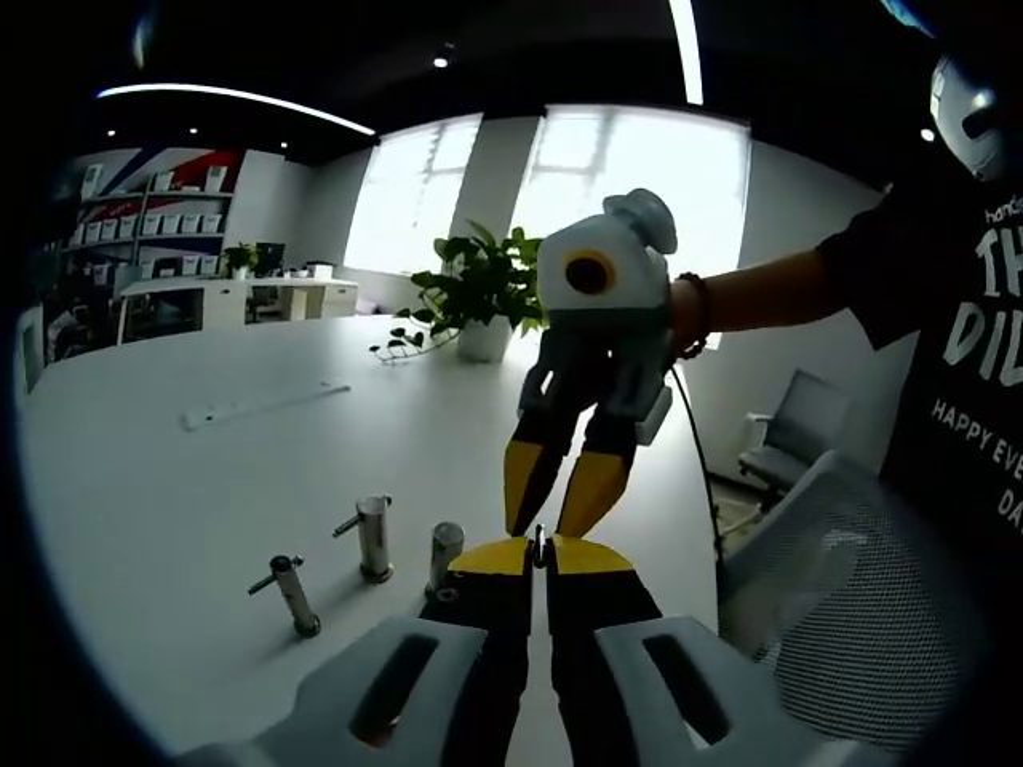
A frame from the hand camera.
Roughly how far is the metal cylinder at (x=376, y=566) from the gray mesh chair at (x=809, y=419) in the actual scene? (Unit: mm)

Best guess: 2295 millimeters.

